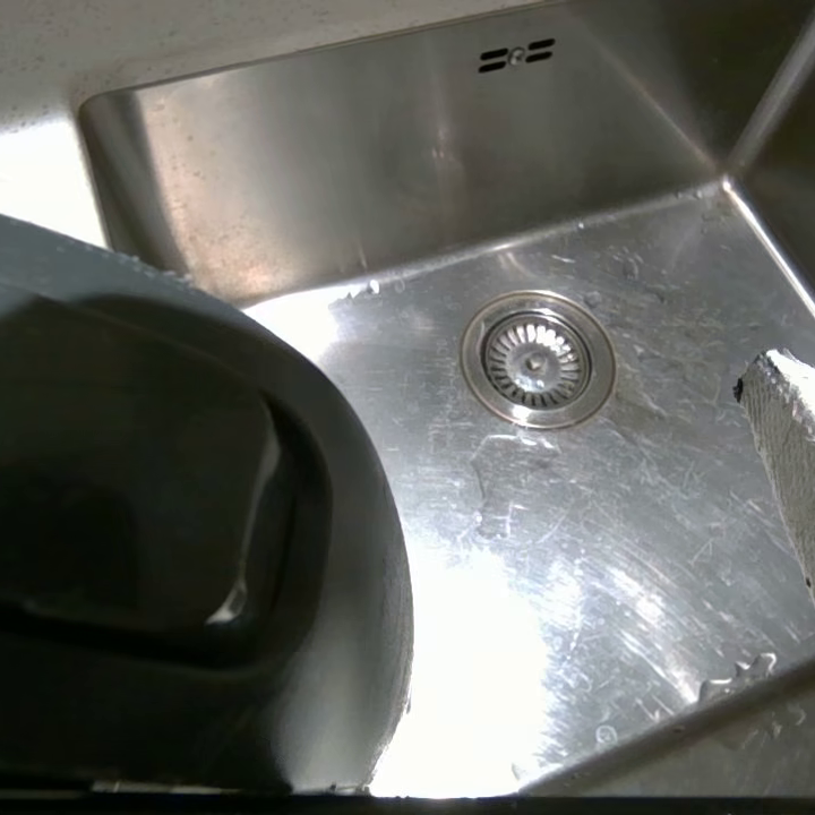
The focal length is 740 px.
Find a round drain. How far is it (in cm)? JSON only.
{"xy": [539, 371], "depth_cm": 56.6}
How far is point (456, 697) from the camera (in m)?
0.473
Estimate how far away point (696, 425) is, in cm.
54.4
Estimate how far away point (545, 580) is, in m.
0.506
